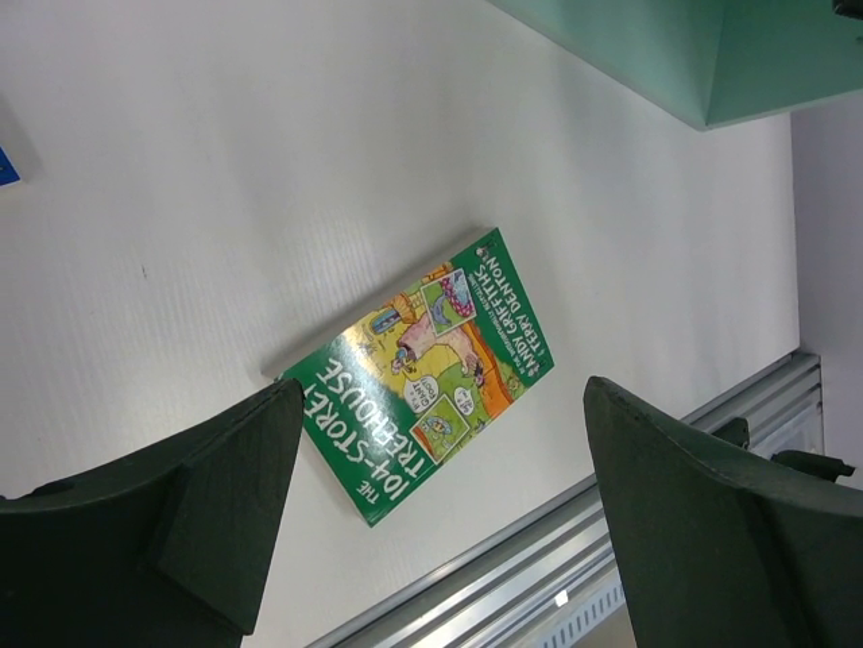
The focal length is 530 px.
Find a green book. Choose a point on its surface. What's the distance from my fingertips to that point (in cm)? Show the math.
Where the fingertips would meet: pixel (441, 392), depth ≈ 14.9 cm
Green book: pixel (418, 377), depth ≈ 37.2 cm
Ahead = object depth - fingertip depth = 37.2 - 14.9 = 22.3 cm
Right of the fingertips ≈ -1.5 cm
Down from the fingertips ≈ 1.8 cm
Straight-line distance = √(ahead² + right² + down²) = √(22.3² + (-1.5)² + 1.8²) = 22.4 cm
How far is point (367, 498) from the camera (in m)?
0.36
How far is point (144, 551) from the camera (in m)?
0.07
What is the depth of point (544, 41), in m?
0.43
